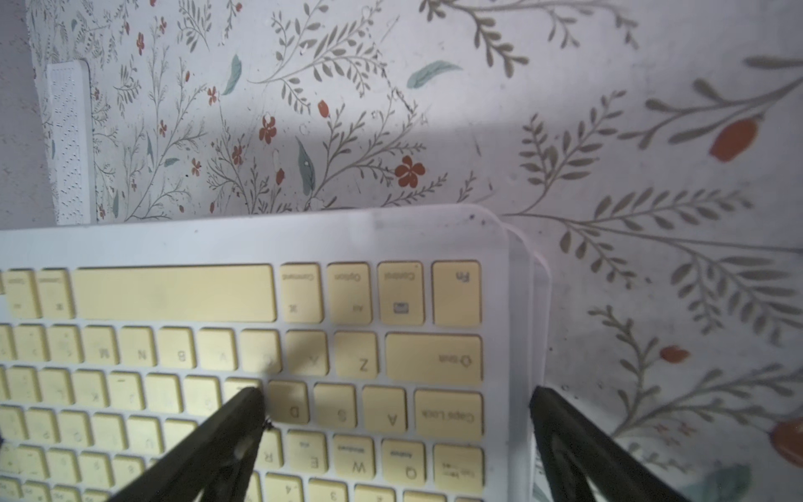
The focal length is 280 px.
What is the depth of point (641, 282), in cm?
9.1
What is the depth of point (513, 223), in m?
0.11
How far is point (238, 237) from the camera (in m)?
0.09
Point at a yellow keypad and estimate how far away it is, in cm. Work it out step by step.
Position in the image: (302, 302)
Edge pixels: (301, 263), (302, 322)
Size in the image = √((302 - 301)² + (322 - 263)²) = 59 px
Real size ≈ 1.8 cm
Depth = focal length · real size / size in the image = 280 · 1.8 / 59 = 8.5 cm
